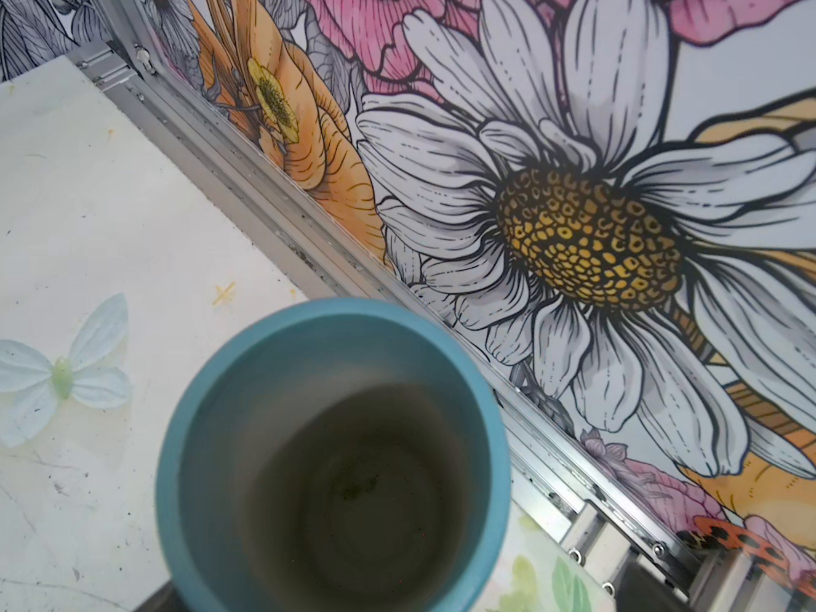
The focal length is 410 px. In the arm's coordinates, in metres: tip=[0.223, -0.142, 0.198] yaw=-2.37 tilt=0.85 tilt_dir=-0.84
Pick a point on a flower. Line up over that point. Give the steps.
Flower: pixel (568, 228)
Going straight down, the gripper lands at: (406, 588)
Error right in the picture ~ 0.090 m
Error up in the picture ~ 0.150 m
Picture right, in the arm's axes = (cos(yaw), sin(yaw)) = (cos(-2.37), sin(-2.37)) = (-0.717, -0.697)
Picture up, in the arm's axes = (-sin(yaw), cos(yaw)) = (0.697, -0.717)
Move = error right * picture right + error up * picture up = 0.090 * (-0.717, -0.697) + 0.150 * (0.697, -0.717) = (0.040, -0.170) m
Goal = tip + move = (0.223, -0.142) + (0.040, -0.170) = (0.263, -0.312) m
Length of the move = sqrt(0.040**2 + (-0.170)**2) = 0.175 m
Lined up to begin with (within 0.02 m)? 0.175 >= 0.02, so no
